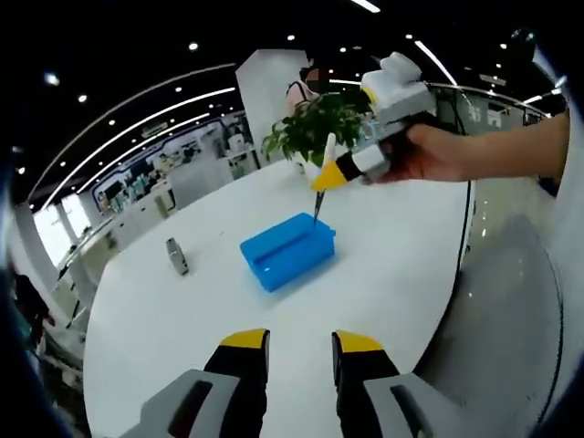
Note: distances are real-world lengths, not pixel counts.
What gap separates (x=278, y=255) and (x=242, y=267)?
0.291 ft

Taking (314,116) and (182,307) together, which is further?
(314,116)

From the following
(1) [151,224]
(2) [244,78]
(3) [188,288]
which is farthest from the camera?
(2) [244,78]

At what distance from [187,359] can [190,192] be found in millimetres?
1465

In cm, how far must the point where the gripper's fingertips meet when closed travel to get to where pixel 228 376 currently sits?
6.7

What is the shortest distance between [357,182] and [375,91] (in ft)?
1.736

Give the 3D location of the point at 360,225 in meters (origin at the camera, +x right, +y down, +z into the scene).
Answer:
(0.141, -0.024, 0.449)

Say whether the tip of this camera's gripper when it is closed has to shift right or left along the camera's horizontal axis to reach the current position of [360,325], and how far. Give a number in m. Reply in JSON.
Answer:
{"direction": "right", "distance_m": 0.082}

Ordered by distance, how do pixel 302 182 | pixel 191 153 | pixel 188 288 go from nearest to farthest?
pixel 188 288 < pixel 302 182 < pixel 191 153

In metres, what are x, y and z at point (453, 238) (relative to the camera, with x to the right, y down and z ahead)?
(0.336, 0.006, 0.335)

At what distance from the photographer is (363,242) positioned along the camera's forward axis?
401mm

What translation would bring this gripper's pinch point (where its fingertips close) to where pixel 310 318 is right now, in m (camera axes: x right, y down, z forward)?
(0.009, 0.071, 0.166)

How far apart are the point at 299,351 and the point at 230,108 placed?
563.4 centimetres

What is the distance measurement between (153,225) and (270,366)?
2.537 m

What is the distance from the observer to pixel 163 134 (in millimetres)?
3453

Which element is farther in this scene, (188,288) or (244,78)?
(244,78)

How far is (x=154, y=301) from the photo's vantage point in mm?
367

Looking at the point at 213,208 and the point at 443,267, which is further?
the point at 213,208

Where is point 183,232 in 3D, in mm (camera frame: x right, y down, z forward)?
(-467, -15, 658)

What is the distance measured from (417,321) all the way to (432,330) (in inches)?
1.13

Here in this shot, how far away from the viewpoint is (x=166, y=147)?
3.642m

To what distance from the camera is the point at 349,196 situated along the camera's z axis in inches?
23.15

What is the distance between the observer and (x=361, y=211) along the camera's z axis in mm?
503

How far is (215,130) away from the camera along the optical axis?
166.07 inches

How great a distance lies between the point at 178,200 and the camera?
4.289ft

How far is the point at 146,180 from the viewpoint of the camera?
352.3 cm

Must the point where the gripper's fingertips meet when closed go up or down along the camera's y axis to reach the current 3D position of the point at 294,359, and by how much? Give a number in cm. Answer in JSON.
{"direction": "down", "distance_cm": 11.3}
